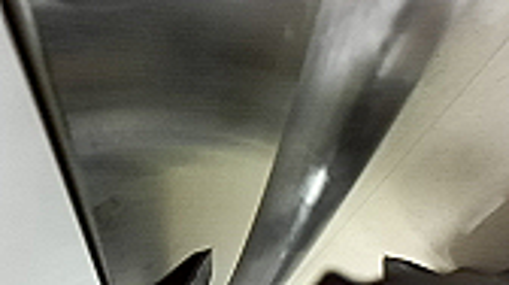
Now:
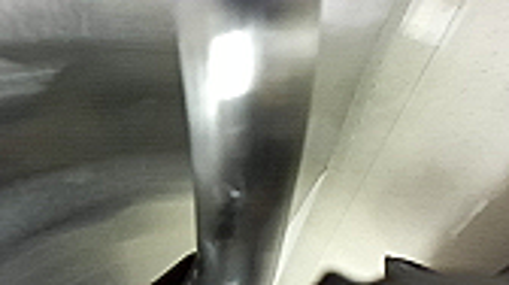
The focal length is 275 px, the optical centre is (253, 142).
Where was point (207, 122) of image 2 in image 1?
moved
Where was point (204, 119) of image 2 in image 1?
moved
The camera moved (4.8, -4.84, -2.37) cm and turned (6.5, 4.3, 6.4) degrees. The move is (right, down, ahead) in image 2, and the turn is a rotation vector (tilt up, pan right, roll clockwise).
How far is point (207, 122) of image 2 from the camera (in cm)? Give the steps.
Match in image 1: it moved, so can't triangulate
Depth ≈ 8.0 cm
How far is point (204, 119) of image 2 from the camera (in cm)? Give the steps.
Match in image 1: it moved, so can't triangulate
Depth ≈ 8.0 cm
